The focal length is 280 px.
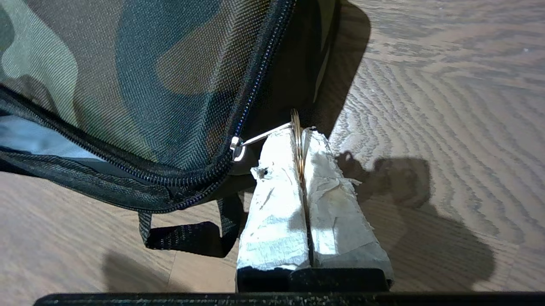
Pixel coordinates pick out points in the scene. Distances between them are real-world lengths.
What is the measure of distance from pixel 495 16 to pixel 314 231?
29.9cm

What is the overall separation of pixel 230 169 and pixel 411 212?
21.1 cm

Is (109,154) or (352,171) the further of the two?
(352,171)

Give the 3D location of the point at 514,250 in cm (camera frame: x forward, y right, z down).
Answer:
(24.6, 22.2, 8.7)

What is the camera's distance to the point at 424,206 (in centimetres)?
26.3

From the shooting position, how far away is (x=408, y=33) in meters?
0.266

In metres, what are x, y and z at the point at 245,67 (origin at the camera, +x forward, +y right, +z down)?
(0.126, -0.013, -0.040)

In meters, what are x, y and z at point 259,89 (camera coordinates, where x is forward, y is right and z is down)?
(0.133, -0.007, -0.032)

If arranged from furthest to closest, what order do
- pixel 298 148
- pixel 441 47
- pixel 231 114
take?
pixel 441 47, pixel 231 114, pixel 298 148

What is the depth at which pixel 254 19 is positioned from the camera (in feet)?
0.401

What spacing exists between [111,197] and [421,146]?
0.263 meters

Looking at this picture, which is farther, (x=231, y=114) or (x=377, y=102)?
(x=377, y=102)

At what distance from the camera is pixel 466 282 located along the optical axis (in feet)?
0.836

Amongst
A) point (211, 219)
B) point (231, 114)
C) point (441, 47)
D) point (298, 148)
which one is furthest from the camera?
point (211, 219)

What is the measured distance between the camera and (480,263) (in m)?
0.252

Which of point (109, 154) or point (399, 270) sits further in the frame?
point (399, 270)

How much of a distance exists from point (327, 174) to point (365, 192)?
199 mm

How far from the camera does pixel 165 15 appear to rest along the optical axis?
13.2 cm

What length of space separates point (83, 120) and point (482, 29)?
0.331 metres

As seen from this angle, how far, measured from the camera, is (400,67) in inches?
10.56

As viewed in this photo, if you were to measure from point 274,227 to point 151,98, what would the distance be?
97 mm

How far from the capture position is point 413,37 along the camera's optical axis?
26.5 centimetres

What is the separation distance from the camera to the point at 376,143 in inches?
10.78
